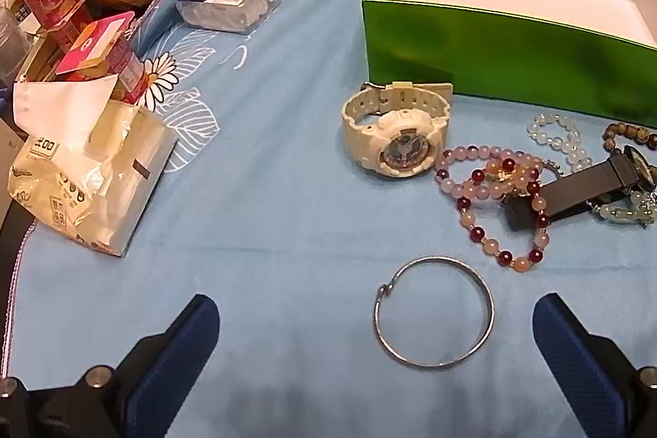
| width of the white watch in scene | 6 cm. |
| the tissue pack at 224,2 depth | 29 cm. |
